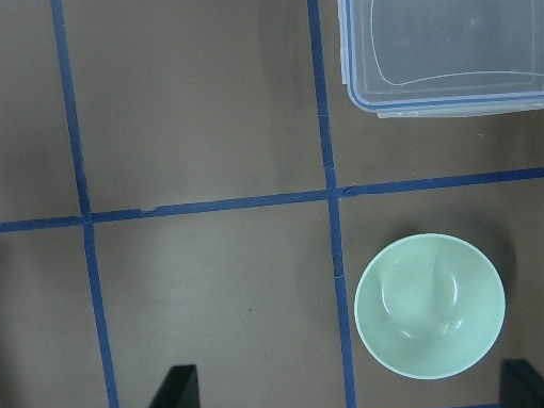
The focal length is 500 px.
the green bowl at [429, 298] forward separation from the jaw tips along the gripper's pointing direction (centimetres) = 33
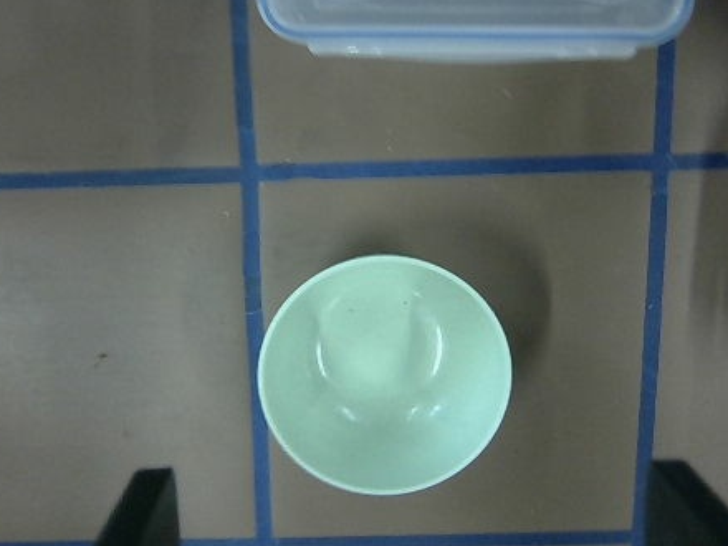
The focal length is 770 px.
the green bowl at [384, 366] forward separation from the jaw tips along the gripper's pointing direction (centimetres) = 30
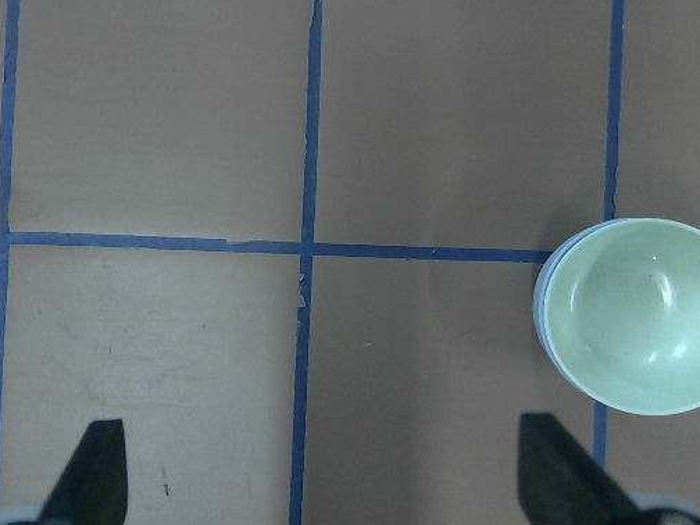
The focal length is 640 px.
the green bowl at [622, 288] forward separation from the jaw tips along the gripper's pointing direction (centimetres) = 34
